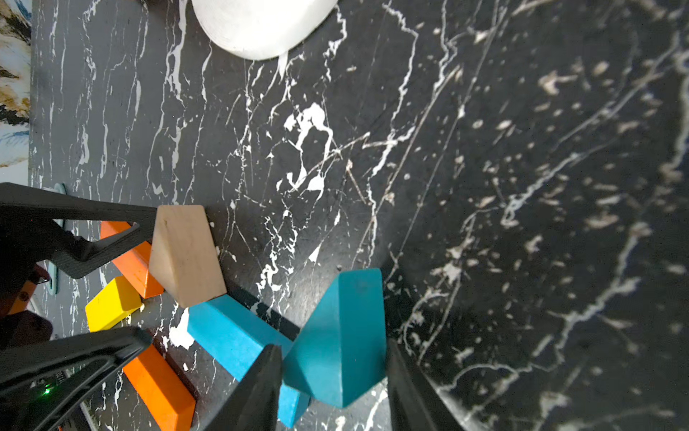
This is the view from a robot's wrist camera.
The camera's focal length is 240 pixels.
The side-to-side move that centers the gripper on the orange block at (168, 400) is 12.2 centimetres to the left.
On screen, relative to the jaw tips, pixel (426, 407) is lower.
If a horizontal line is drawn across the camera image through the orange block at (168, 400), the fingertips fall above it.
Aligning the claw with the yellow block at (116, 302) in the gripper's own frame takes 19.2 centimetres to the left and 6.8 centimetres down.
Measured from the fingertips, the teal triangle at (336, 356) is 1.9 centimetres away.
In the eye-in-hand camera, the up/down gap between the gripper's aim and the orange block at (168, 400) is 10.1 centimetres down.
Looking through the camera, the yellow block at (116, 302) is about 21.0 centimetres away.
